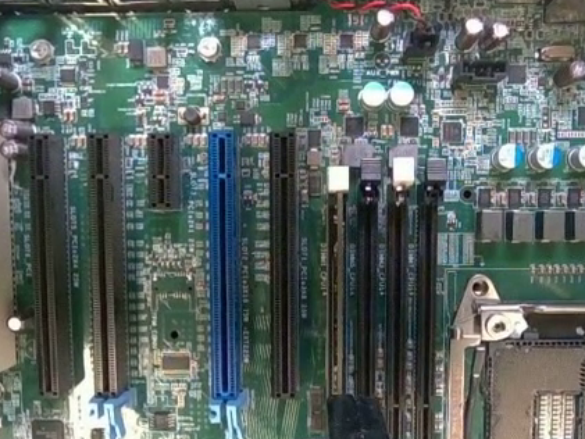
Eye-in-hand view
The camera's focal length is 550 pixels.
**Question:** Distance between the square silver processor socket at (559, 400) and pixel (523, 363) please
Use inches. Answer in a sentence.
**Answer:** Going straight from the square silver processor socket at (559, 400) to pixel (523, 363) covers 0.7 inches.

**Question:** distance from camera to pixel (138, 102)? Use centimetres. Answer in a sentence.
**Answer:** From the viewpoint of this photo, pixel (138, 102) is 19.2 centimetres away.

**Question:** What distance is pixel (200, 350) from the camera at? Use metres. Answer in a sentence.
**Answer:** In camera coordinates, pixel (200, 350) has a depth of 0.191 metres.

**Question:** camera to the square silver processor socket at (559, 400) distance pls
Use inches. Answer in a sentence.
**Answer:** Along the camera's viewing axis, the square silver processor socket at (559, 400) is 7.2 inches out.

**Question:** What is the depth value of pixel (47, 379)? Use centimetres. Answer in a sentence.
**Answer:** From where the picture was taken, pixel (47, 379) is about 18.3 centimetres away.

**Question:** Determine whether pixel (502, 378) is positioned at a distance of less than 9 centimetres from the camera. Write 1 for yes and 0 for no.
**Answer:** 0

